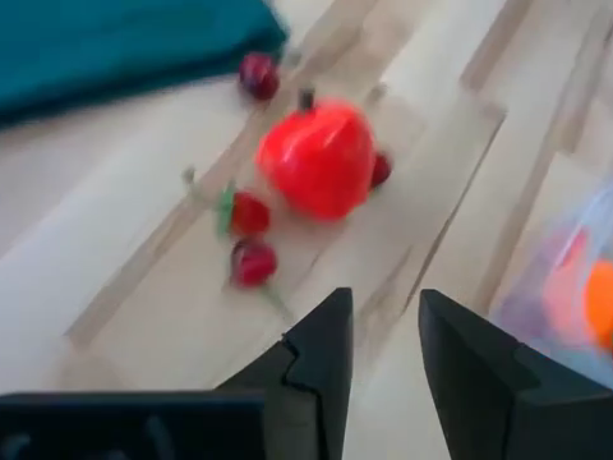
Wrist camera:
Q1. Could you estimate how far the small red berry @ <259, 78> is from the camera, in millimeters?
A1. Depth: 230 millimeters.

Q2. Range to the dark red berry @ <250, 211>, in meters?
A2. Close to 0.208 meters.

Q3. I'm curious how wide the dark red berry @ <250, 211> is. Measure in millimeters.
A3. Roughly 20 millimeters.

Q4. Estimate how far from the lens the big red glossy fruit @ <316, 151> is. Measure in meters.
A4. Depth: 0.188 meters.

